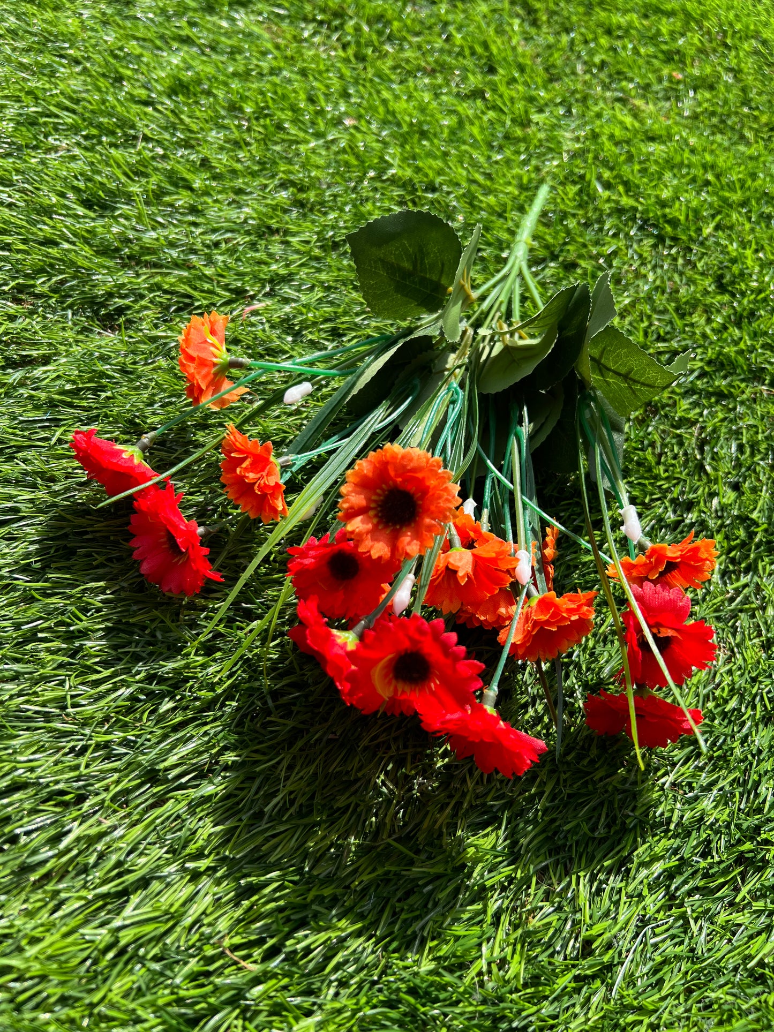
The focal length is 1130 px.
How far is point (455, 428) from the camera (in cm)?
40.6
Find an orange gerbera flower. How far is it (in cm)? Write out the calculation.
Pixel: (397, 502)
Endpoints: (350, 535), (447, 469)
Size in the image = sqrt((447 - 350)^2 + (535 - 469)^2) = 117 px
Actual size: about 3.5 cm
Depth = focal length * actual size / size in the image = 1130 * 3.5 / 117 = 33.8 cm
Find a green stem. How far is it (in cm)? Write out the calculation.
Pixel: (638, 611)
Endpoints: (594, 446), (702, 751)
Size in the image = sqrt((702 - 594)^2 + (751 - 446)^2) = 324 px
Actual size: about 10.2 cm
Depth = focal length * actual size / size in the image = 1130 * 10.2 / 324 = 35.6 cm
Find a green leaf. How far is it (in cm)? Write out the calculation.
Pixel: (460, 289)
Endpoints: (448, 339), (479, 223)
Size in the image = sqrt((479 - 448)^2 + (339 - 223)^2) = 120 px
Actual size: about 4.3 cm
Depth = focal length * actual size / size in the image = 1130 * 4.3 / 120 = 40.5 cm
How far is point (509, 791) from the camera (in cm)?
39.7
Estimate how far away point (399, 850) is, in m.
0.380
